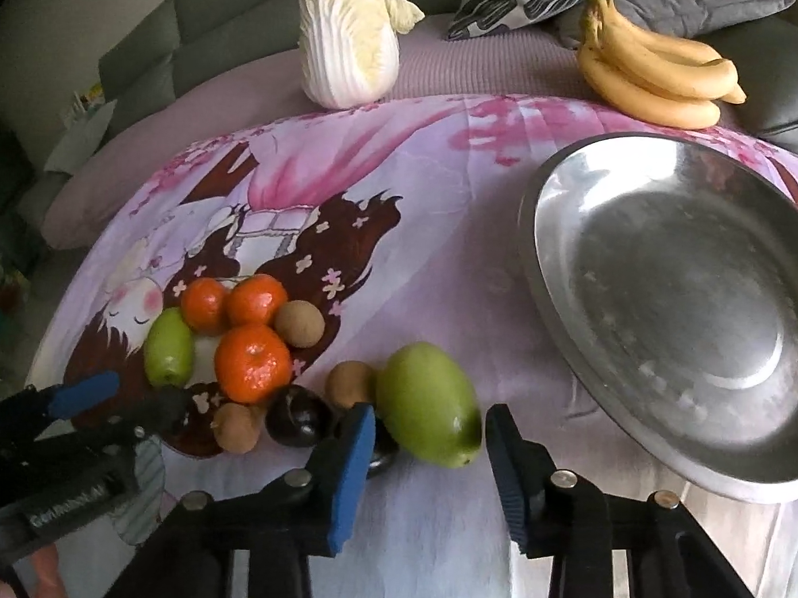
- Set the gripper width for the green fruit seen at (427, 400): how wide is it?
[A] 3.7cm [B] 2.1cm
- A
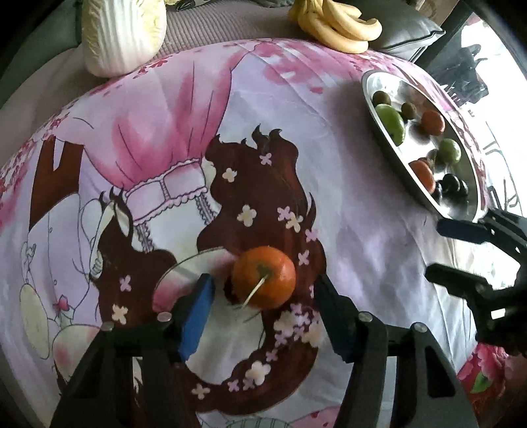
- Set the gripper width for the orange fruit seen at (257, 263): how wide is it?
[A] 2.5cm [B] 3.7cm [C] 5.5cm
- B
